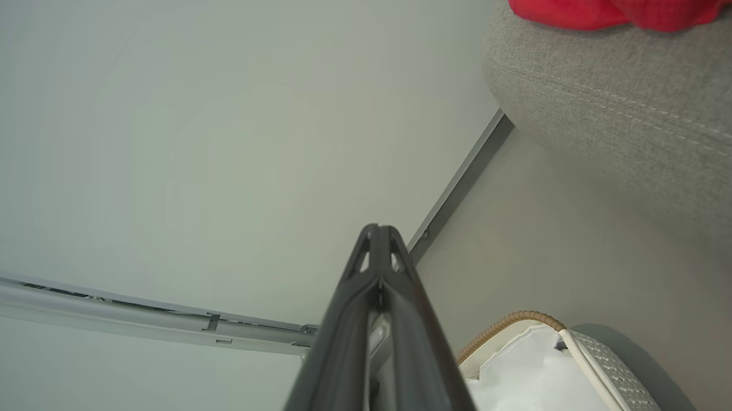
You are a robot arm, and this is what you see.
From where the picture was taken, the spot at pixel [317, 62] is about 54.7 cm away.
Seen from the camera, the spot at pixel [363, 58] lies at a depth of 55.4 cm.
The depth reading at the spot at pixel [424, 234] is 88.1 cm.
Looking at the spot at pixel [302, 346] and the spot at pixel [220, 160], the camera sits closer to the spot at pixel [220, 160].
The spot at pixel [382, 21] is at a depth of 52.8 cm.
